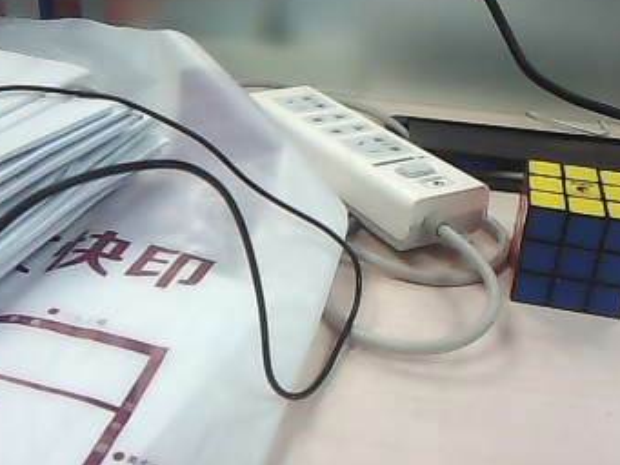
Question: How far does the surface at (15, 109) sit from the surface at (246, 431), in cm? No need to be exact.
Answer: Straight line: 20 cm.

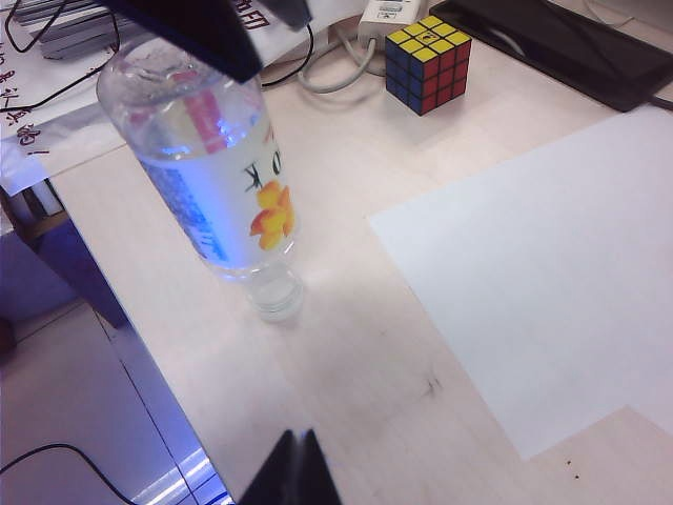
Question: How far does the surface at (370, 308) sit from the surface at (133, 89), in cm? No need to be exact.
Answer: Straight line: 22 cm.

